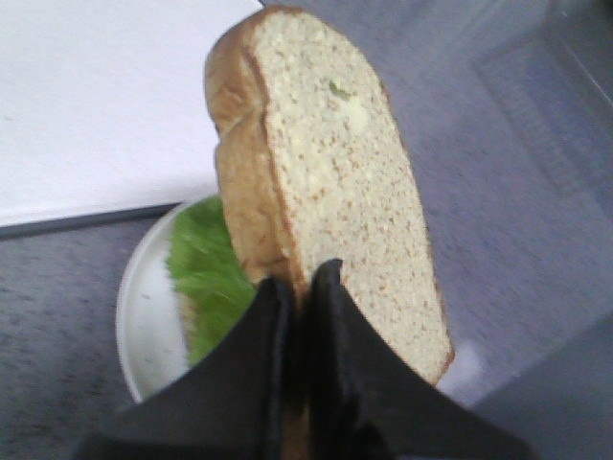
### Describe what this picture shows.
A dark gripper holds a slice of bread up close to the camera, above a white plate with something green on it on a dark grey surface.

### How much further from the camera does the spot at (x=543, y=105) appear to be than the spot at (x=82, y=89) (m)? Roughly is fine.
0.36 metres

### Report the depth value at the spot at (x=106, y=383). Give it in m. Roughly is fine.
0.24 metres

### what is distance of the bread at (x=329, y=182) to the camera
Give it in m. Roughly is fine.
0.14 metres

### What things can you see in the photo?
A slice of bread, a dark gripper, a white plate with something green on it, a dark grey surface and a white area behind.

